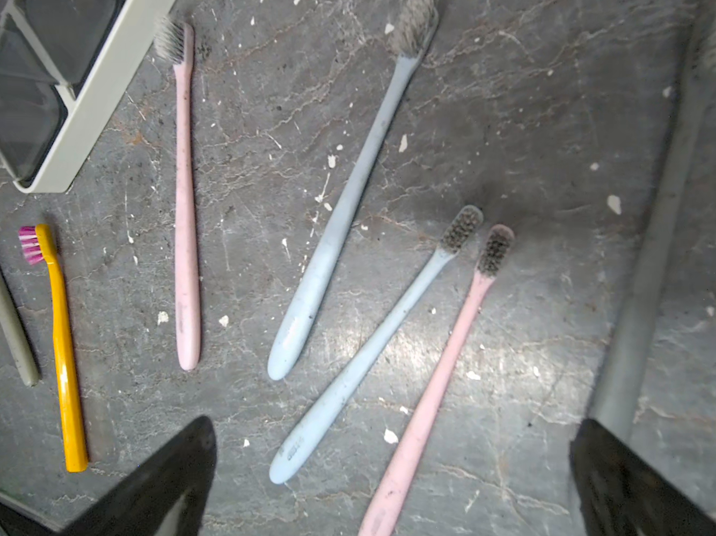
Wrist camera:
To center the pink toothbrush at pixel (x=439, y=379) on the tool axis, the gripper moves 0.6 in to the right and 1.7 in down.
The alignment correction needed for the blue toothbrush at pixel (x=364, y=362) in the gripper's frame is 0.7 in to the left and 1.7 in down.
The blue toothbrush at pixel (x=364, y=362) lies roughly 3.2 in from the fingertips.
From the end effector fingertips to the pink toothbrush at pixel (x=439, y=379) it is 2.8 in.
